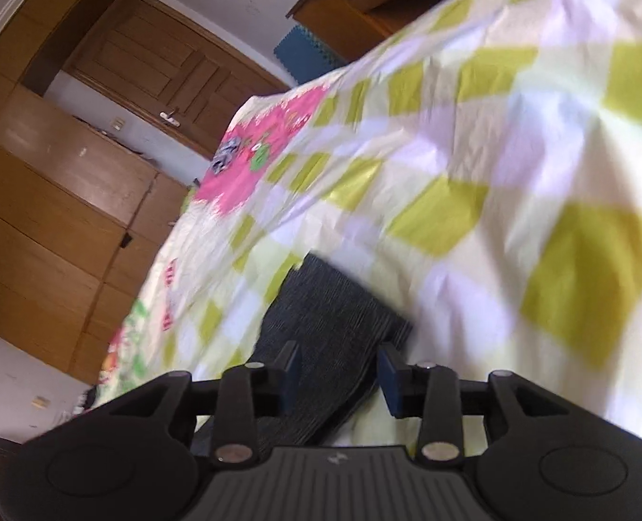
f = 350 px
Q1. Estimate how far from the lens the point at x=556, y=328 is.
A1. 10.8 centimetres

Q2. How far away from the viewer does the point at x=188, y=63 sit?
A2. 240.1 centimetres

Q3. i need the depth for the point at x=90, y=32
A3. 195.8 centimetres

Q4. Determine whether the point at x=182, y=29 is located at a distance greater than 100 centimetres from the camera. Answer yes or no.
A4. Yes

